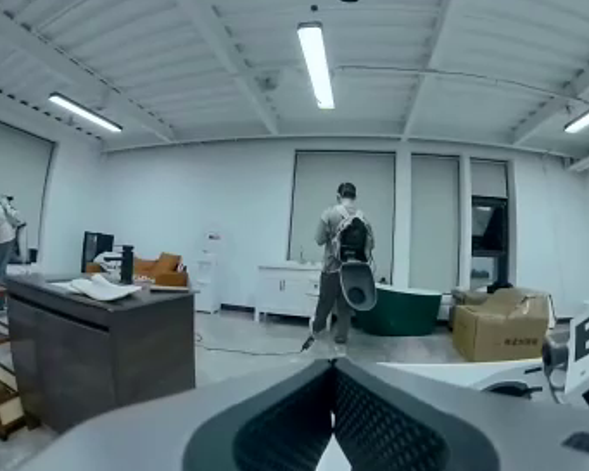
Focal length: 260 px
- How far into the scene is the point at (275, 54), counting from the camera? Measure in m.
- 2.26m
- Depth reading at the point at (266, 85)? Measure in m.
- 2.35m
- Estimate the distance from the camera to the point at (548, 273). Measure in m.
- 2.78m
- camera to the point at (551, 219) longer than camera to the point at (128, 323)?
- yes
- How far does the camera sit from the point at (380, 216)? Measure in m.
- 3.55m
- What distance is the point at (228, 257) from the camera at? Measure in m.
- 3.83m
